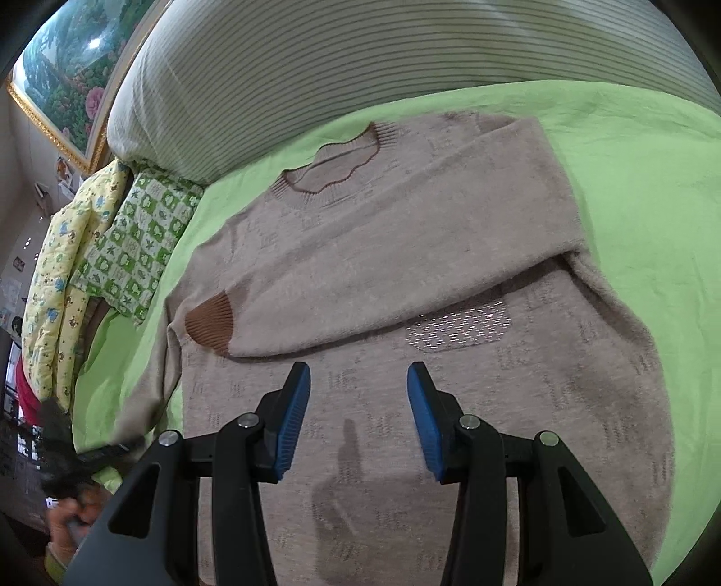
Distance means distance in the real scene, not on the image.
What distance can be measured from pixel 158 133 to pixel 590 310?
0.618 meters

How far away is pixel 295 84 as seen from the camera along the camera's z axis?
0.865 feet

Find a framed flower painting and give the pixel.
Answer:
(59, 76)

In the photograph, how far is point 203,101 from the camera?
28.2 centimetres

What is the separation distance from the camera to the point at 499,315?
167 mm

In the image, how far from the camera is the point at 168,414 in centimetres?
27.0

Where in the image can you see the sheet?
[639,149]

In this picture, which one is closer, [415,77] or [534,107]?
[534,107]

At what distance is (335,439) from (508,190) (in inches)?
9.32

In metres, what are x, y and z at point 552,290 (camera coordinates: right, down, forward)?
(0.130, -0.006, 0.153)

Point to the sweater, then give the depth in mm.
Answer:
(405, 280), 208 mm

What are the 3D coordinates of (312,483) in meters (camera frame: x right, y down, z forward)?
(-0.033, 0.136, 0.172)

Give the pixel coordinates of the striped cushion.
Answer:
[360,54]

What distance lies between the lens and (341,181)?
0.918 feet

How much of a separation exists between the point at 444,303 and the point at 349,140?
0.230m

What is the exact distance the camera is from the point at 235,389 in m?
0.243

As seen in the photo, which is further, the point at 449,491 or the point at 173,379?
the point at 173,379

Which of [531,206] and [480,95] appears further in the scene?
[480,95]

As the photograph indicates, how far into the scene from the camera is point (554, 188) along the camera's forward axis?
0.171 meters

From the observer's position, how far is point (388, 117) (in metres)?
0.264

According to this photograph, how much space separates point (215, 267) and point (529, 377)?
0.385m
